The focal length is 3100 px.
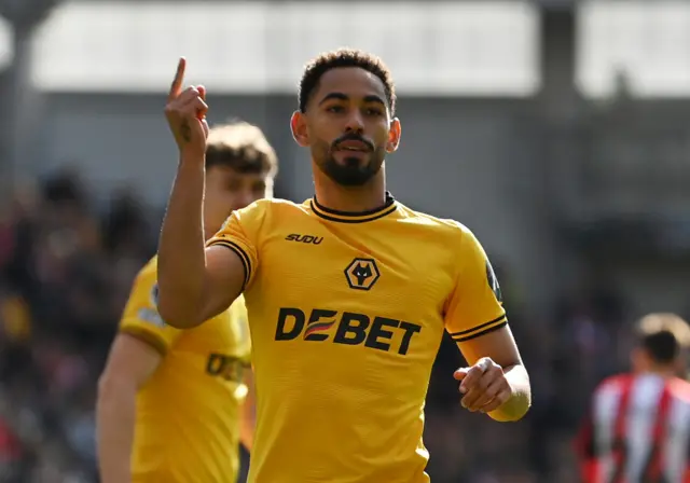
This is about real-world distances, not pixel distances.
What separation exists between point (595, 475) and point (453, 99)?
31.0 m

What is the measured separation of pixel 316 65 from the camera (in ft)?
28.6

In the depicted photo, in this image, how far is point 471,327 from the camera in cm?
878

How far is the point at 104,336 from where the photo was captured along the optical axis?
32687 millimetres

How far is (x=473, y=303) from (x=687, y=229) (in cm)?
3734

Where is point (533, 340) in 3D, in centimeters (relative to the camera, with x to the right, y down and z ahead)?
(227, 119, 3737)

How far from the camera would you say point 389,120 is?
8633mm

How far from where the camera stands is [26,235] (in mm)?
32562

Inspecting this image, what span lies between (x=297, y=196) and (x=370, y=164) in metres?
35.4

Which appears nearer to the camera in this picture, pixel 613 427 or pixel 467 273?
pixel 467 273

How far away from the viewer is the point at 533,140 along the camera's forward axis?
46.3 m

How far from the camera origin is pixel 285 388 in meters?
8.30

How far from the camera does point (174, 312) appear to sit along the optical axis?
7809 millimetres

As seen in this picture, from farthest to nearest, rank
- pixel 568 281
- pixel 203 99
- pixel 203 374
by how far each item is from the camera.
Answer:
pixel 568 281 > pixel 203 374 > pixel 203 99

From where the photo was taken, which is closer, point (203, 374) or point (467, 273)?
point (467, 273)

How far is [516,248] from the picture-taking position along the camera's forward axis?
1809 inches

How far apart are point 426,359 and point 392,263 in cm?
28

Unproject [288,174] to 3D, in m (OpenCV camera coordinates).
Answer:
(-0.83, -0.99, 45.34)

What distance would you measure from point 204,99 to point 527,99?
130 feet

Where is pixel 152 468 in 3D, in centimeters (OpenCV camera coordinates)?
(-68, 80, 1095)

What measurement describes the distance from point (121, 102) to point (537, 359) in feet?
45.2

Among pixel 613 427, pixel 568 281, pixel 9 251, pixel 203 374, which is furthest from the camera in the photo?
pixel 568 281

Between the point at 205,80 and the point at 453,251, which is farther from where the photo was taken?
the point at 205,80
